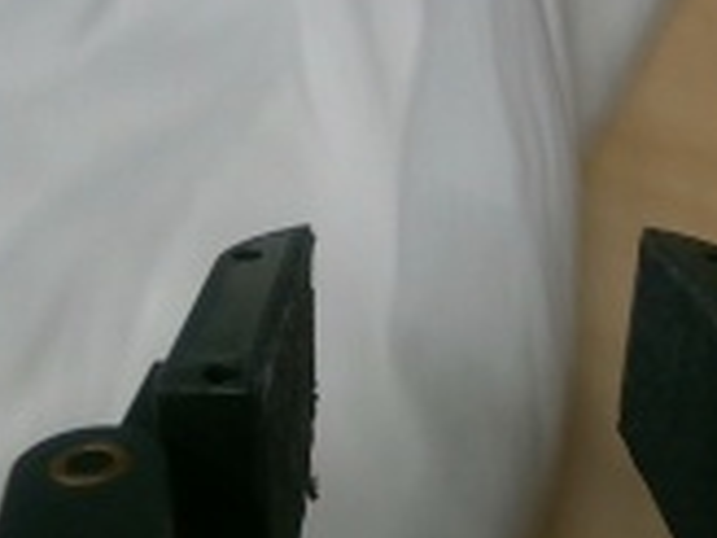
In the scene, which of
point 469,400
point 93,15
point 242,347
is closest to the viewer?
point 242,347

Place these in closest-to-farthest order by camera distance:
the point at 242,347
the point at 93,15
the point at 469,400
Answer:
the point at 242,347 → the point at 469,400 → the point at 93,15

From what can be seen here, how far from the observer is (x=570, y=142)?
18.9cm

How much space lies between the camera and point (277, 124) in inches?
7.97

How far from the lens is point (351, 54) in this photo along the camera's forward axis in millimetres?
211

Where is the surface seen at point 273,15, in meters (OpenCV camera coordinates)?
(-0.020, -0.060, 0.224)

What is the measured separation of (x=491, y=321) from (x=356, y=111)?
0.191 feet

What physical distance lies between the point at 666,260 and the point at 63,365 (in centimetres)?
11.7

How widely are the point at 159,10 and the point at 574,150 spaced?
10.9 centimetres

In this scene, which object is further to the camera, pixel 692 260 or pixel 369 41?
pixel 369 41

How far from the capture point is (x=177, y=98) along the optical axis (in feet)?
0.70

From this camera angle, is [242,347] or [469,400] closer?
[242,347]

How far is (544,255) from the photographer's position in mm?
174

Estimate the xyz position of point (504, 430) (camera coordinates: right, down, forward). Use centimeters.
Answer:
(2.5, 2.7, 15.8)

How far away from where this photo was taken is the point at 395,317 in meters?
0.17

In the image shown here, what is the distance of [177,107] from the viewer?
0.21 meters

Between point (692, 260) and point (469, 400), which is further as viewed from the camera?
point (469, 400)

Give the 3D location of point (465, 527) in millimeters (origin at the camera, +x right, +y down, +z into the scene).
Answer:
(17, 41, 151)

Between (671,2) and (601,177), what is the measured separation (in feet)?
0.17

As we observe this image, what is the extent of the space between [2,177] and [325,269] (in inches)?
3.05

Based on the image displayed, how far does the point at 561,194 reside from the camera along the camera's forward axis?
18.1 cm

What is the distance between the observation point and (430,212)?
0.18m

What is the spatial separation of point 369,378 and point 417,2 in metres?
0.10
